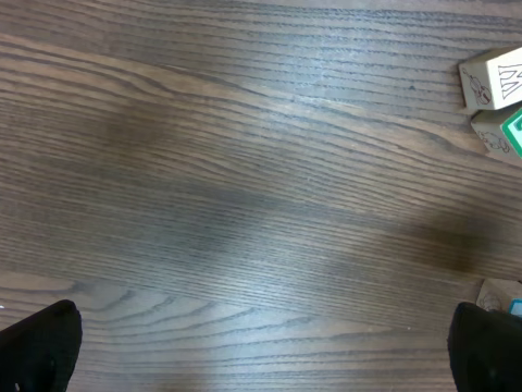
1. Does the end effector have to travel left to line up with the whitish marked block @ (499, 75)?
no
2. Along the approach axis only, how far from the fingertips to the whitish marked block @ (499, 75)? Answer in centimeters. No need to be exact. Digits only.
15
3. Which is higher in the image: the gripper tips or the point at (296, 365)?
the gripper tips
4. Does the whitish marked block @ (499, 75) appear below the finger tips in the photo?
no
